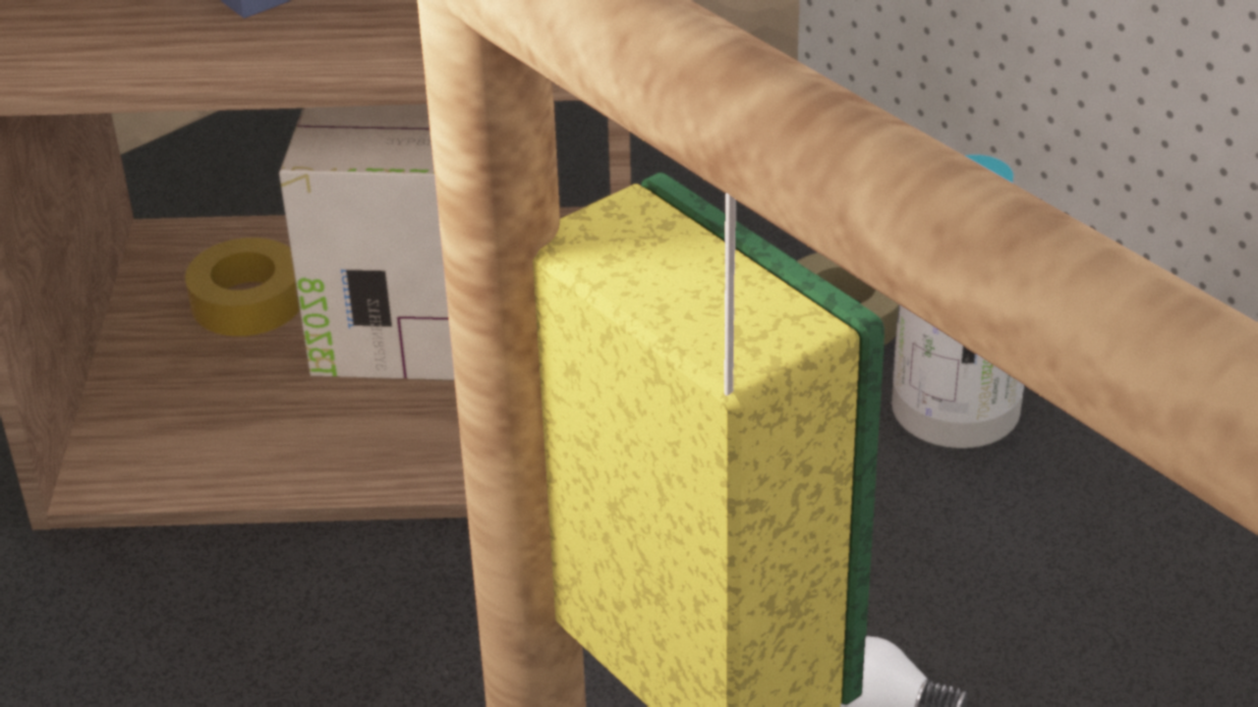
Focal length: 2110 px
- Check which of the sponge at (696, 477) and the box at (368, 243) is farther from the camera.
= box
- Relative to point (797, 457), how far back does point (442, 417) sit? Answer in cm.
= 56.0
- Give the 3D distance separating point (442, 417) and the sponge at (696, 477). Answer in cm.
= 56.8
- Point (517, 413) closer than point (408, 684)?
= Yes
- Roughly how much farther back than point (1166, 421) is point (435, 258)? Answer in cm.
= 66.6
